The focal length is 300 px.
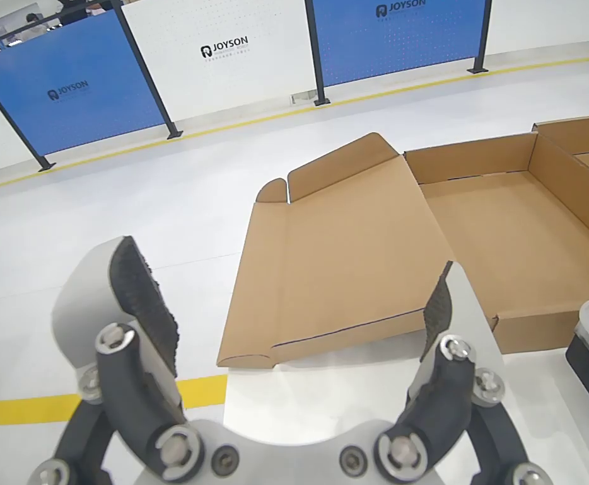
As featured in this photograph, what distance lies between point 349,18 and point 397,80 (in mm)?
621

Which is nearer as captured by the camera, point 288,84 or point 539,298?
point 539,298

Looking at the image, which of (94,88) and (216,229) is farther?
(94,88)

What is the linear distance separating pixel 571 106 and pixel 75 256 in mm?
2928

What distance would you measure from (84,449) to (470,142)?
56.8cm

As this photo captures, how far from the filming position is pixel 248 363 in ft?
1.026

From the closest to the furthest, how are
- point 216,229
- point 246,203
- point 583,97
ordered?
point 216,229, point 246,203, point 583,97

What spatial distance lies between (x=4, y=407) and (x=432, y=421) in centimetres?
150.7

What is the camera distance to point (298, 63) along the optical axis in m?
2.285

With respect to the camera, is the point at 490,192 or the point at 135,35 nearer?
the point at 490,192

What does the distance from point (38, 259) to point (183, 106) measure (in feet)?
5.088

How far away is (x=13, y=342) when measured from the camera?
1172mm

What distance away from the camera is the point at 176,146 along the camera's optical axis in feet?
7.468

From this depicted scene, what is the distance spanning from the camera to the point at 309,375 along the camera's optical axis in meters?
0.306

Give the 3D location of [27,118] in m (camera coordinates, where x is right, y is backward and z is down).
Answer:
(-2.166, -2.298, -1.009)

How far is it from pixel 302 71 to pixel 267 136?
658mm

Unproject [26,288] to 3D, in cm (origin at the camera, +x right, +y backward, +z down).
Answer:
(-132.8, -140.1, 22.8)

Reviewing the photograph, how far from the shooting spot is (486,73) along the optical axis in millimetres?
2299

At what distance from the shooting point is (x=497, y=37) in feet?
7.517

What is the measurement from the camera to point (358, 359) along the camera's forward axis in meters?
0.310

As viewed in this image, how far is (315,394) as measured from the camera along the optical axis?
29.0 cm

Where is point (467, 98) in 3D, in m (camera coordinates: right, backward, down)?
(1.160, -2.015, -0.966)

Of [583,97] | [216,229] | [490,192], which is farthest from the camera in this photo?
[583,97]
